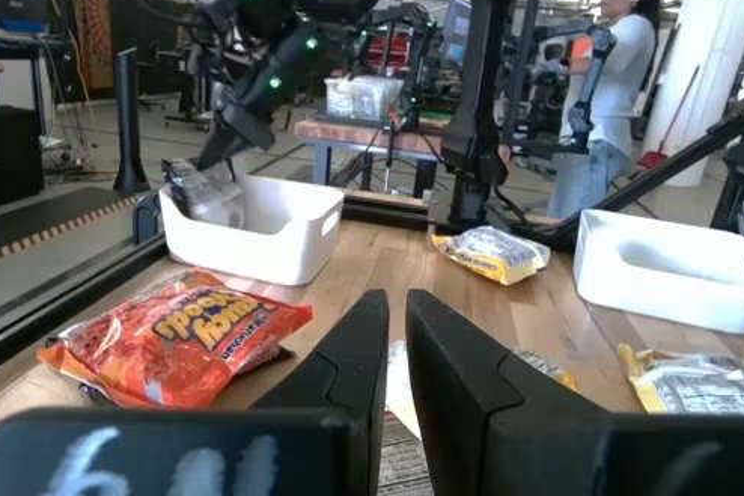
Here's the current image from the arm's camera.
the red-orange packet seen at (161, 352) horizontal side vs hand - Left.
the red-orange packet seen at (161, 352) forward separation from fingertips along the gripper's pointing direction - 16.8 centimetres.
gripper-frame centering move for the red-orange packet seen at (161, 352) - Left 13.5 centimetres and down 12.4 centimetres.
